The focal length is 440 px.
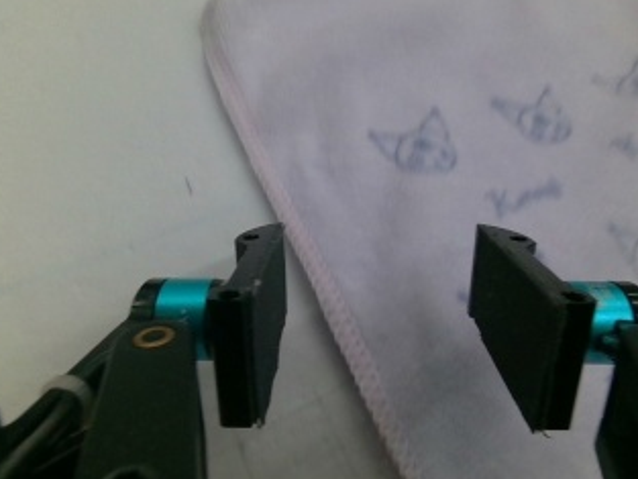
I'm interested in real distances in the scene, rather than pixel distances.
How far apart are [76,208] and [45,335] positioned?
0.035 m

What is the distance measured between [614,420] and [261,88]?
0.430 ft

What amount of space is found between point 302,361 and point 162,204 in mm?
59

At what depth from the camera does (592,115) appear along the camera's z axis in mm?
165

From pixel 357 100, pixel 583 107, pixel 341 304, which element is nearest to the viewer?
pixel 341 304

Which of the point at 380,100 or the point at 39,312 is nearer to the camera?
the point at 39,312

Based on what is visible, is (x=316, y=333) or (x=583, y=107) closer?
(x=316, y=333)

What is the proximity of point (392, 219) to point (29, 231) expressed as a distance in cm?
9.4

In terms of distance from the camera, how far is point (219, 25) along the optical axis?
16.1cm

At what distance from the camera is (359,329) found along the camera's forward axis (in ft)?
0.343

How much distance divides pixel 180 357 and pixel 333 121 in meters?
0.091

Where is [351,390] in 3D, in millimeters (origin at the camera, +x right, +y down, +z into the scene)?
(8, 36, 107)

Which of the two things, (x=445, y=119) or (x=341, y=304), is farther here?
(x=445, y=119)

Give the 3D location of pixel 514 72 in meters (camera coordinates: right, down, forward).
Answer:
(0.077, -0.065, 0.169)

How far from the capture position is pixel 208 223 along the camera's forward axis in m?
0.125

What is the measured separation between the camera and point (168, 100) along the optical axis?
0.145m

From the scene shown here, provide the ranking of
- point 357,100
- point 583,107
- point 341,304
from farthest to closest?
point 583,107, point 357,100, point 341,304

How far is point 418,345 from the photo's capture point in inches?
3.72

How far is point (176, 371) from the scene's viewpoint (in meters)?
0.060

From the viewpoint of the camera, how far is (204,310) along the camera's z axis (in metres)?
0.074

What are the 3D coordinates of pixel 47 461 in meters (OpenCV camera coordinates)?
(-0.035, 0.029, 0.058)

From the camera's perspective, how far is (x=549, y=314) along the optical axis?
0.068 meters

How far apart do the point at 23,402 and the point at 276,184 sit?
0.077 metres
